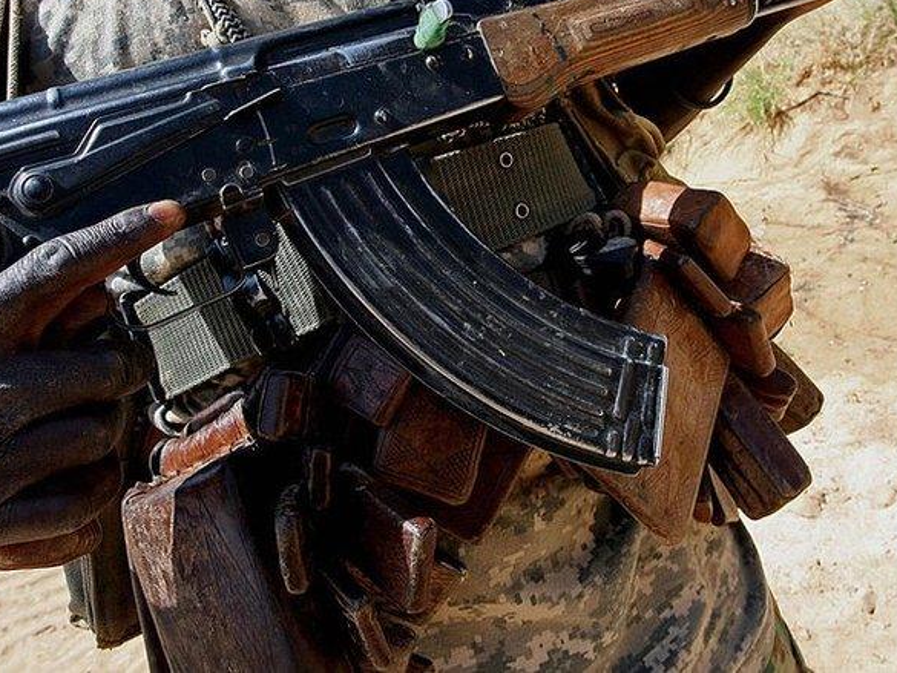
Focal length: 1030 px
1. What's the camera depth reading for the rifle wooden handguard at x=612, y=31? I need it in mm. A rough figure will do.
510 millimetres.
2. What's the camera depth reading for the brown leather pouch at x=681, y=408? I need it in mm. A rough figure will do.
487 millimetres.
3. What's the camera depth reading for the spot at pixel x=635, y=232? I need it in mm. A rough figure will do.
508 millimetres.
